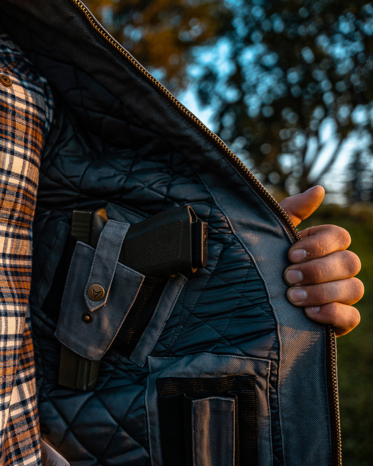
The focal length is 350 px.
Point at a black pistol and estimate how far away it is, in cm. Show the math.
Location: (142, 255)
Opposite edges: (58, 381), (184, 205)
Span in the image = sqrt((184 - 58)^2 + (381 - 205)^2) = 216 px
Physical span: about 20.3 cm
Depth = focal length * physical span / span in the image = 350 * 20.3 / 216 = 32.9 cm
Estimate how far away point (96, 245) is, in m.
0.348
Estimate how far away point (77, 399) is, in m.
0.353
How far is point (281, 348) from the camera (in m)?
0.323
